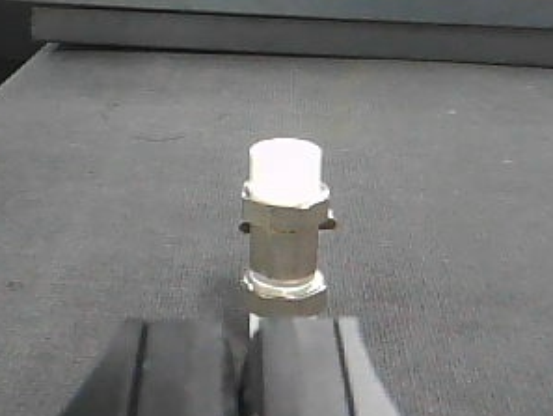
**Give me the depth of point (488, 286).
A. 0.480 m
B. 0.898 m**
A

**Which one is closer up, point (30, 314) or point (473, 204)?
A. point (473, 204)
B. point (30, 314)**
B

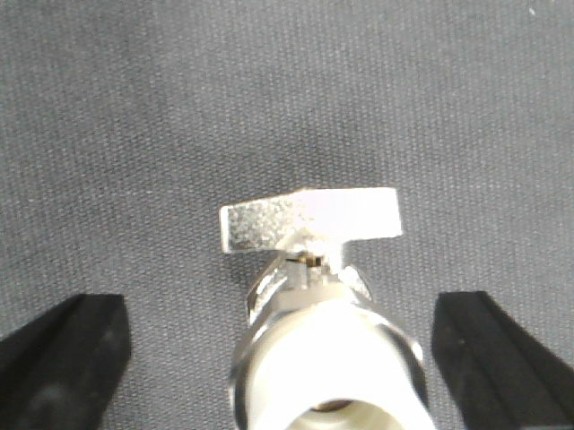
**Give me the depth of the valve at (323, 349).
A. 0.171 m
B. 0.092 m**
B

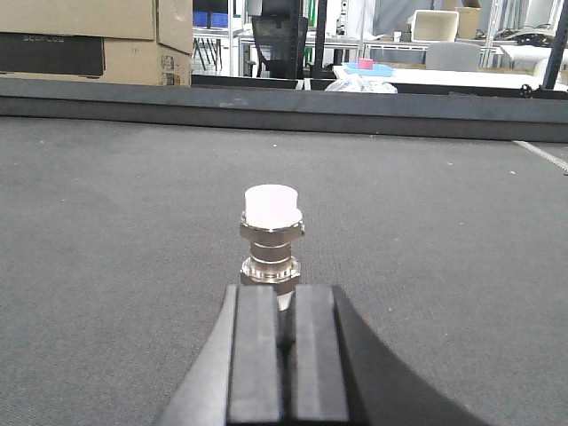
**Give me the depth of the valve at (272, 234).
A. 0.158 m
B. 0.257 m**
B

